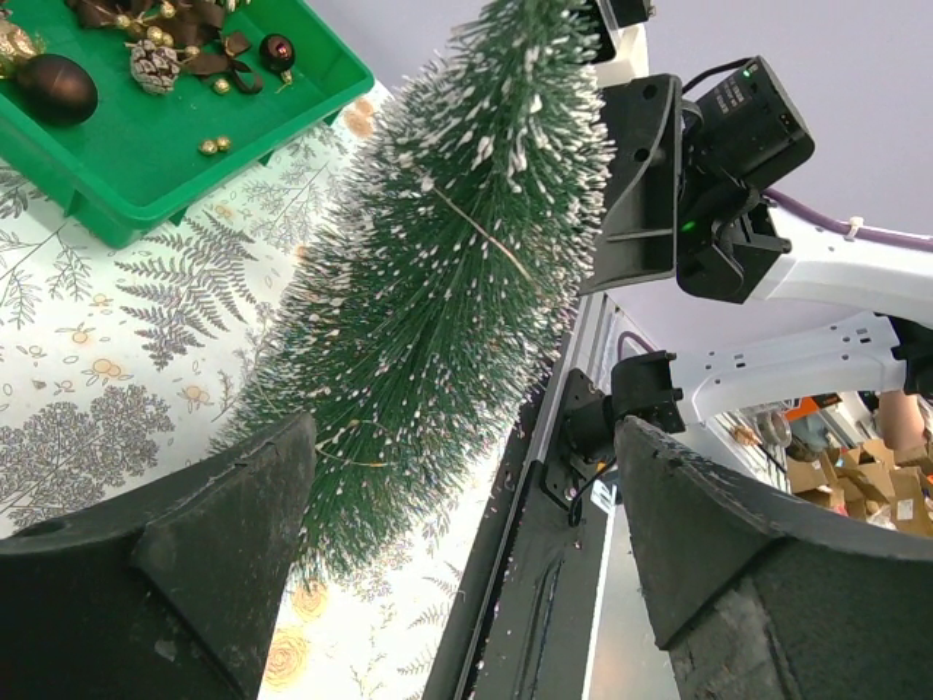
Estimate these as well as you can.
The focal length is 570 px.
Direction to move the gripper sideways, away from the brown faceted ball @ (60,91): right.
On the horizontal axis of the image, the green tray @ (124,171) is positioned relative to the gripper on the left.
